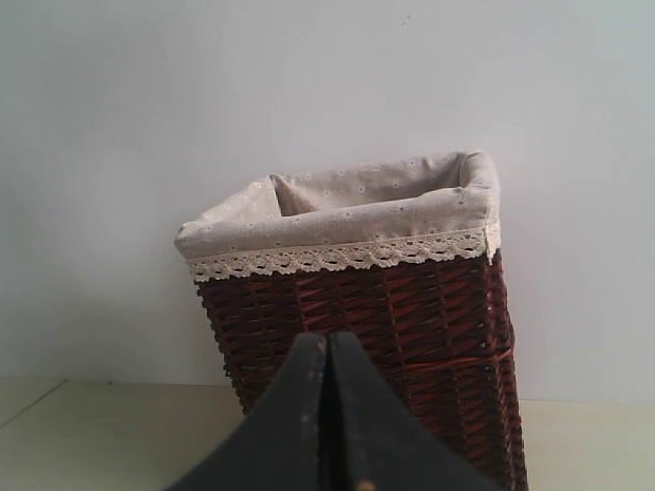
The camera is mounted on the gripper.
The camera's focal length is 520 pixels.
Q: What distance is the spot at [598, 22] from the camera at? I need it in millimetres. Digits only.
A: 531
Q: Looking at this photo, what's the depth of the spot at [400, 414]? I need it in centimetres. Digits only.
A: 8.4
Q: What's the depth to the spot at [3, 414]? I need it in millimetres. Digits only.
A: 967
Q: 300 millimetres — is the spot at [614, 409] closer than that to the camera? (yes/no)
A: No
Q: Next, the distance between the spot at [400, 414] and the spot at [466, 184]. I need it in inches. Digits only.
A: 16.4
